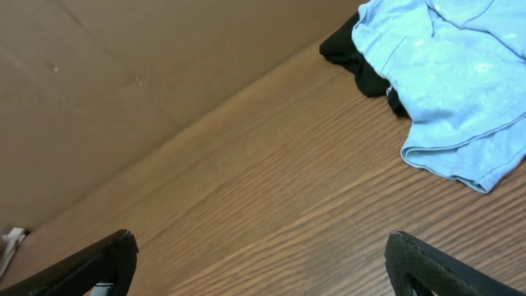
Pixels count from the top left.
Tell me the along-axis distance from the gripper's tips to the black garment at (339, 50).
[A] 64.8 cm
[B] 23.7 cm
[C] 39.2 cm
C
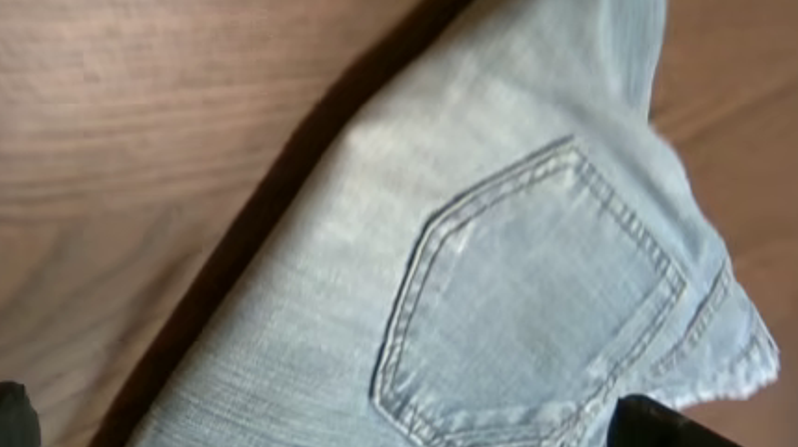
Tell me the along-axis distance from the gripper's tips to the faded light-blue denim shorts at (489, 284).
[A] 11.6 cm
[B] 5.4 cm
A
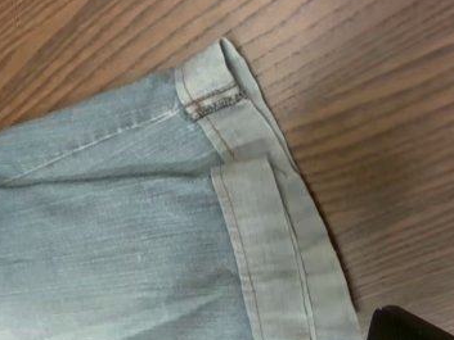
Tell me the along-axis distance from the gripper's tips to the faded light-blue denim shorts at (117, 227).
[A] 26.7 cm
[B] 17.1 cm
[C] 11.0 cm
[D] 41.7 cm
B
